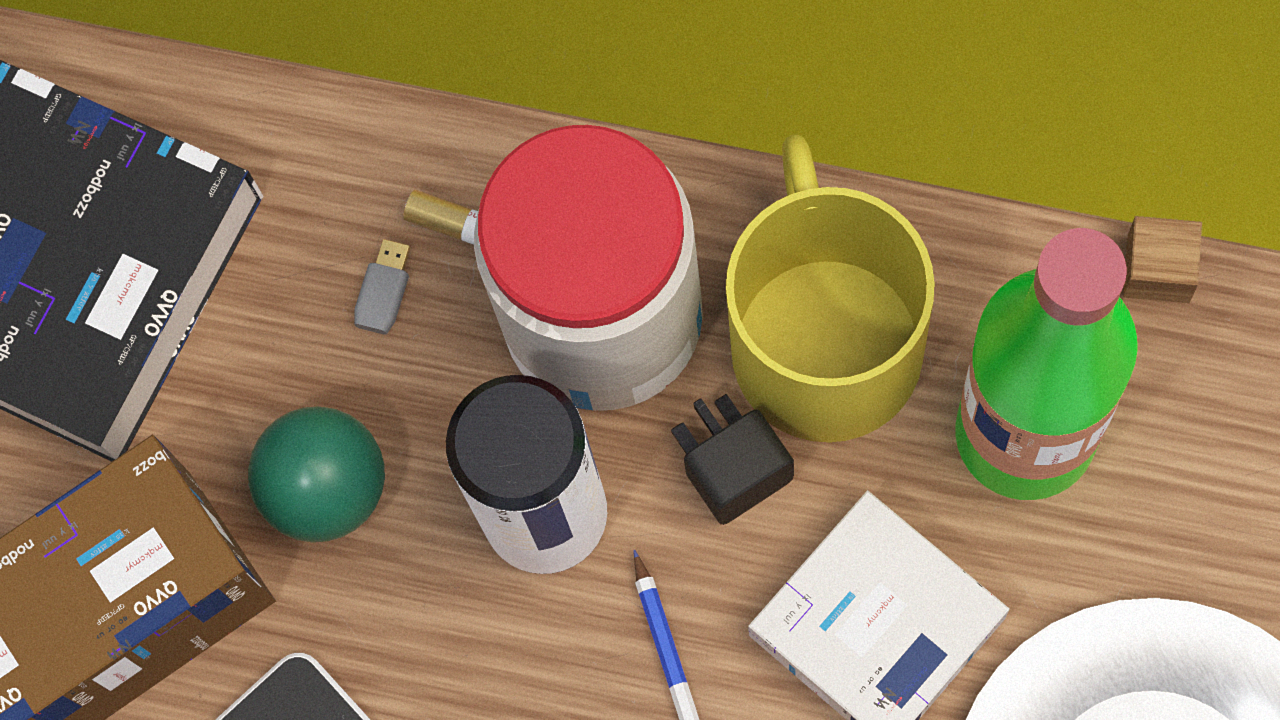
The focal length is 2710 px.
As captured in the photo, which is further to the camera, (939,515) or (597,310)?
(939,515)

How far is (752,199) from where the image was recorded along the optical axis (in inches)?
46.58

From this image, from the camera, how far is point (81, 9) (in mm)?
2015

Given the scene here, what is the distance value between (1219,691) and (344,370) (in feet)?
1.288

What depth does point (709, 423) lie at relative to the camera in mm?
1125

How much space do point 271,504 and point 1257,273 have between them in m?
0.429

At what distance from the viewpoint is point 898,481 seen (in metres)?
1.147

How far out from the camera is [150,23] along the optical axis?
2.009 metres

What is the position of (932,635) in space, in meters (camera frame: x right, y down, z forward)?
(0.119, 0.112, 1.102)

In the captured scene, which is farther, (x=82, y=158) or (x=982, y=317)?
(x=82, y=158)

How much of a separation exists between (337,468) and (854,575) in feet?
0.708

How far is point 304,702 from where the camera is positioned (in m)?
1.127

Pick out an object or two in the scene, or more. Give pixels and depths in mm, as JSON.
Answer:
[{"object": "USB stick", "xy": [382, 289], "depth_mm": 1171}, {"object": "bottle", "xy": [1048, 369], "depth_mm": 983}]

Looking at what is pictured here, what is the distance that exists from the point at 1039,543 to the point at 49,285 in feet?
1.419

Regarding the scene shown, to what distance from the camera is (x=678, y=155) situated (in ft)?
3.906

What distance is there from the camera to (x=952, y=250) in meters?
1.172

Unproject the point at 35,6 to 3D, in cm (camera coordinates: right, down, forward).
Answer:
(-45.0, -26.3, 201.8)

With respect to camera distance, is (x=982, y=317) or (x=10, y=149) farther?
(x=10, y=149)
